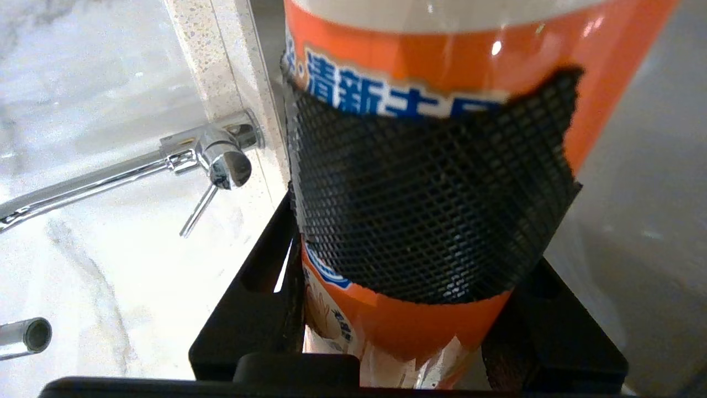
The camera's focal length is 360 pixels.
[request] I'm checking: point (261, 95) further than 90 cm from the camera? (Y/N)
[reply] N
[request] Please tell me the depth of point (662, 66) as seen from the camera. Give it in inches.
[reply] 11.3
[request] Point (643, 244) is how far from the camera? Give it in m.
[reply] 0.359
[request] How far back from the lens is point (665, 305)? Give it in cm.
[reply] 36.0
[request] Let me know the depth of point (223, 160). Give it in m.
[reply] 0.362
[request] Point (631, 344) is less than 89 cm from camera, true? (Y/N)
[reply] Y
